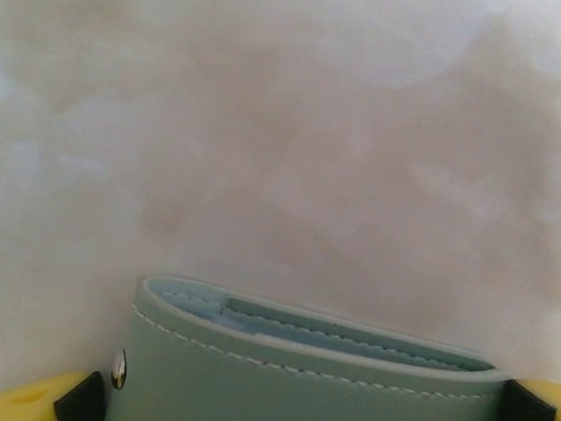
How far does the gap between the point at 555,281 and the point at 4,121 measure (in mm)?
108

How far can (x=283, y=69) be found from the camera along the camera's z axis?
82 mm

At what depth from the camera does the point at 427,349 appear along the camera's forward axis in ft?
0.299

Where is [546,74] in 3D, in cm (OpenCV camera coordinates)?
(4.8, -2.5, 8.3)

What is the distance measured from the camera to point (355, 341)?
3.55 inches

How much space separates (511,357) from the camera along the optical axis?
0.095 m

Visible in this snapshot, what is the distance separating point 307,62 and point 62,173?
0.156 ft

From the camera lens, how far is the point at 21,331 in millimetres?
91

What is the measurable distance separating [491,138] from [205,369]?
0.065 meters

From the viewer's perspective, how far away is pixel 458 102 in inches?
3.30

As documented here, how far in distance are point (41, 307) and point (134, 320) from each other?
0.024 meters

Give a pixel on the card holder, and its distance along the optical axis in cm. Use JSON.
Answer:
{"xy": [298, 415], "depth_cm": 7.1}

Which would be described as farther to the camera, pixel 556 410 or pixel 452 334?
pixel 452 334

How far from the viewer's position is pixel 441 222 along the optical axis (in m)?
0.088

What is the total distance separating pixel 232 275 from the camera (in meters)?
0.090

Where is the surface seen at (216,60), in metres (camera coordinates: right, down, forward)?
(-0.011, -0.026, 0.082)
